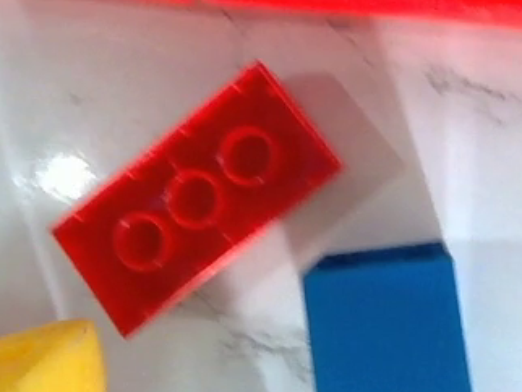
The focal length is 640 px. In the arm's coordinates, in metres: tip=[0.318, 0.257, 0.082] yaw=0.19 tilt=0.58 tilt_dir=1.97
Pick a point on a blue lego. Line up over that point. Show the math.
Blue lego: at (386, 332)
Going straight down, the gripper lands at: (360, 314)
Error right in the picture ≈ 0.006 m
Error up in the picture ≈ -0.003 m
Picture right, in the arm's axes = (cos(yaw), sin(yaw)) = (cos(0.19), sin(0.19)) = (0.982, 0.189)
Picture up, in the arm's axes = (-sin(yaw), cos(yaw)) = (-0.189, 0.982)
Move = error right × picture right + error up × picture up = 0.006 × (0.982, 0.189) + (-0.003) × (-0.189, 0.982) = (0.006, -0.002) m
Target = tip + move = (0.318, 0.257) + (0.006, -0.002) = (0.324, 0.255) m
Length of the move = √(0.006² + (-0.002)²) = 0.006 m
Lined up to begin with (within 0.02 m)? 0.006 < 0.02, so yes
